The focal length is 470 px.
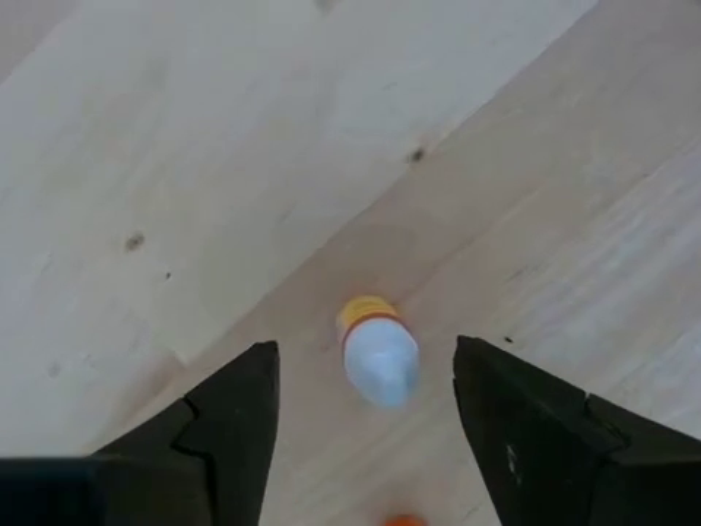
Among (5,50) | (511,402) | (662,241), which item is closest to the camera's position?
(511,402)

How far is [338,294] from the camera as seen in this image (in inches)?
5.53

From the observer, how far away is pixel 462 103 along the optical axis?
0.135m

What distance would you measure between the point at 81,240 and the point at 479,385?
0.373 feet

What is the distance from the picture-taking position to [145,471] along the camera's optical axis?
4.2 cm

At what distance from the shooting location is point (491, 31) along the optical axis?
0.133m

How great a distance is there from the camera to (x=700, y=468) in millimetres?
47

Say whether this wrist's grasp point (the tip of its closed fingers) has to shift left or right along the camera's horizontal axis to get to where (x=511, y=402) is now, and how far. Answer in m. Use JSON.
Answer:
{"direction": "right", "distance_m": 0.024}

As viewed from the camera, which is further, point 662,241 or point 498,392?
point 662,241

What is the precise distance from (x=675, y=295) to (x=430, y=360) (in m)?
0.078

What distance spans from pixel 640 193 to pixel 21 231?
0.594 ft

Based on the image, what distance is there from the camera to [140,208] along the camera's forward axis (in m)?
0.131

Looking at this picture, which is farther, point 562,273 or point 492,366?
point 562,273

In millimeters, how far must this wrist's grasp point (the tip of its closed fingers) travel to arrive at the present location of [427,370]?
44

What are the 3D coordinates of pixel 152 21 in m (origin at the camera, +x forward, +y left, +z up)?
(0.124, 0.054, 0.066)

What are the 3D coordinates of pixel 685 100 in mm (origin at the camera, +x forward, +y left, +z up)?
(141, -96, 47)

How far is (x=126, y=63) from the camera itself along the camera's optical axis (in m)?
0.125

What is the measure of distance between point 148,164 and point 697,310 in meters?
0.171

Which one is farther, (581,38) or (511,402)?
(581,38)

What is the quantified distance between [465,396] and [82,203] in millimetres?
114

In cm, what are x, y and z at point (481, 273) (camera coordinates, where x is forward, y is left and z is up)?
(14.3, -3.9, -0.3)

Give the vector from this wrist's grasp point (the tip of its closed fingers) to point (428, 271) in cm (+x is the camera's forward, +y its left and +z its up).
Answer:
(3.2, -2.0, 1.8)

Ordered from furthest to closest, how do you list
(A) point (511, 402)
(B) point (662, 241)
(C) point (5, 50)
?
(B) point (662, 241), (C) point (5, 50), (A) point (511, 402)

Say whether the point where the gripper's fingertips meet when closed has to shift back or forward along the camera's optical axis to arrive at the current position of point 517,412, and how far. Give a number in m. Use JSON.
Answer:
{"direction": "back", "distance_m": 0.031}

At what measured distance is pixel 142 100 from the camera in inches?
5.01

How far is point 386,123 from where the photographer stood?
5.29 inches

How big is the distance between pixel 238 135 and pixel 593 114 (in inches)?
3.98
